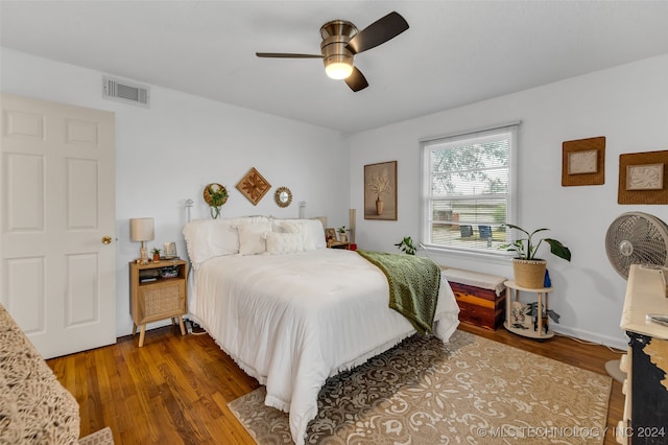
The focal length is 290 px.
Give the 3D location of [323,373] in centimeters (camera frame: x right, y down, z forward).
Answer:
(-6, 87, 166)

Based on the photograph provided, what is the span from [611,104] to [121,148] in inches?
187

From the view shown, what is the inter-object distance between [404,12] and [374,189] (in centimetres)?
297

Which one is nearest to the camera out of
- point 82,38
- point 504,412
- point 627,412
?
point 627,412

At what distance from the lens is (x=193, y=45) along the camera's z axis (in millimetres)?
2311

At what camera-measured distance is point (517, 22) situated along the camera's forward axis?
2004 mm

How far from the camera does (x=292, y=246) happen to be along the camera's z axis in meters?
3.30

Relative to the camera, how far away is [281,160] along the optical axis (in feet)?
13.7

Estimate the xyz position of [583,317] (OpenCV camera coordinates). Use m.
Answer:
(2.47, 0.94, 2.85)

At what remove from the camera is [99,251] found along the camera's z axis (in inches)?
105

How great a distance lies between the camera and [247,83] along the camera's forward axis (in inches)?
118

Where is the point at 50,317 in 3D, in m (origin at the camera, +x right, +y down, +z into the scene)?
(-2.41, 0.80, 2.44)

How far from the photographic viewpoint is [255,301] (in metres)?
2.01

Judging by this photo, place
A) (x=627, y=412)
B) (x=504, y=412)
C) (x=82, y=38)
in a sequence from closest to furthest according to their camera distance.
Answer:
(x=627, y=412) → (x=504, y=412) → (x=82, y=38)

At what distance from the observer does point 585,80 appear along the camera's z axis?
280 cm

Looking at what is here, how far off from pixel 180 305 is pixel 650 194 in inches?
176

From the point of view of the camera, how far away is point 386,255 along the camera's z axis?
2938 millimetres

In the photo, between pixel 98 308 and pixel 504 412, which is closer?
pixel 504 412

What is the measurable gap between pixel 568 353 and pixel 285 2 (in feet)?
11.8

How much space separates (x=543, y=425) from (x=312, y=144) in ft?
13.4

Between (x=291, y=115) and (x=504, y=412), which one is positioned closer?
(x=504, y=412)

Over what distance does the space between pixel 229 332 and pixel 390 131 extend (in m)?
3.62

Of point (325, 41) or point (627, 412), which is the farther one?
point (325, 41)
